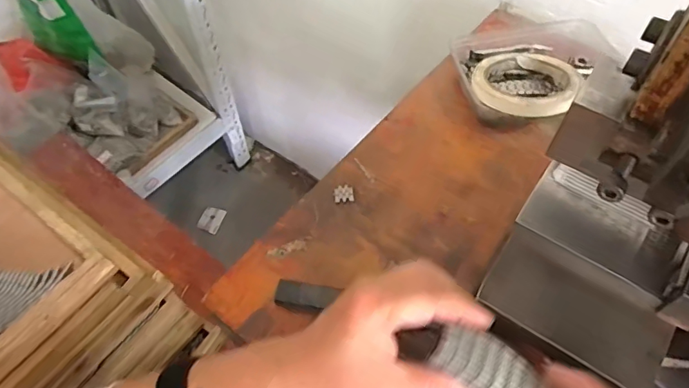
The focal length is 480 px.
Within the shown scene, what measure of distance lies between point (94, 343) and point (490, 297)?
0.334m

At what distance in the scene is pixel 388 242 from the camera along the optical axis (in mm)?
427

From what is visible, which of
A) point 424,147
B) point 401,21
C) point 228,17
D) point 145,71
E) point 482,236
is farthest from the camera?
point 145,71

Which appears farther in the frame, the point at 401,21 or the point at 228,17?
the point at 228,17

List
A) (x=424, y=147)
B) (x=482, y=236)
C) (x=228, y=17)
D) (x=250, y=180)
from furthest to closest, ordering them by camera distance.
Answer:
1. (x=250, y=180)
2. (x=228, y=17)
3. (x=424, y=147)
4. (x=482, y=236)

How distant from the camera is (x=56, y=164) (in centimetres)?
74.7

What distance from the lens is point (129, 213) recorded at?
700 mm

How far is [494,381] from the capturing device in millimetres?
281

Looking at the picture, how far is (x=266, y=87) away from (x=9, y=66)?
572 millimetres

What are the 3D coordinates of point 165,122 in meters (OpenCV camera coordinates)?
(-0.431, -0.172, 1.155)

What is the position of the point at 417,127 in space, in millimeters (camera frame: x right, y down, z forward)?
(76, -69, 499)

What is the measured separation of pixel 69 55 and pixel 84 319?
3.235 feet

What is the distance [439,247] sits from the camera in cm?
42.6

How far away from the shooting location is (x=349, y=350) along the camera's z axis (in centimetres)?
26.7

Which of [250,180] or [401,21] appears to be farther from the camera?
[250,180]

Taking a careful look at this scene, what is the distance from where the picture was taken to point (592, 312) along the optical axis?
0.299 metres

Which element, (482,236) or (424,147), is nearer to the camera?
(482,236)

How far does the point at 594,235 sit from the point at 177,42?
41.33 inches

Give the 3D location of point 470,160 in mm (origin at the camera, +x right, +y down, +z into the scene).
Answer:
(124, -33, 472)

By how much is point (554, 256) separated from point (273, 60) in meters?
0.911

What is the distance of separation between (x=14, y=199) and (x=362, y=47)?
67.6 centimetres

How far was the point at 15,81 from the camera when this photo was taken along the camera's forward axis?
1.055 meters

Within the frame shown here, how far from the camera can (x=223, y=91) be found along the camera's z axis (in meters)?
1.132
